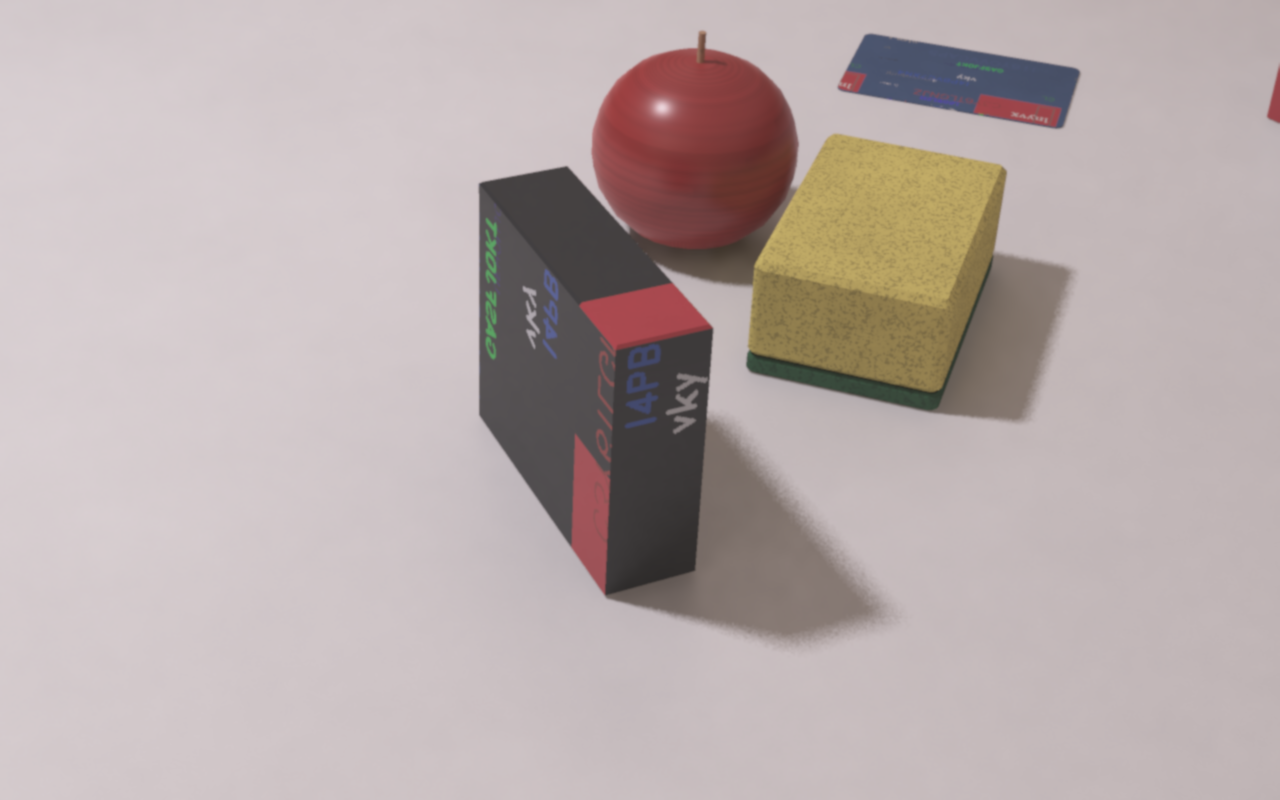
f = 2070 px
- Tell me the distance between the camera and the card at [961, 80]. A rough figure will do.
- About 80 cm.
- Along the viewing direction, how far away is the sponge at [876, 271]? A rough figure will do.
- About 60 cm.
- Not the pixel distance, the real one: how far is the surface at [887, 195] from the box at [592, 377]? A rough figure will do.
- About 17 cm.
- Please tell me the depth of the surface at [577, 119] as seen from the camera. A rough figure will do.
- About 76 cm.
- Camera-wise, the surface at [887, 195] or the box at [592, 377], which is closer?
- The box at [592, 377].
- Along the viewing direction, how far away is the surface at [566, 397]? A rough figure will do.
- About 53 cm.
- Estimate, in the real 3D scene, the distance from the card at [961, 80] to the sponge at [876, 271]. A rough figure will do.
- About 22 cm.
- Is distance camera to the surface at [618, 159] smaller than 52 cm? (yes/no)
- No.
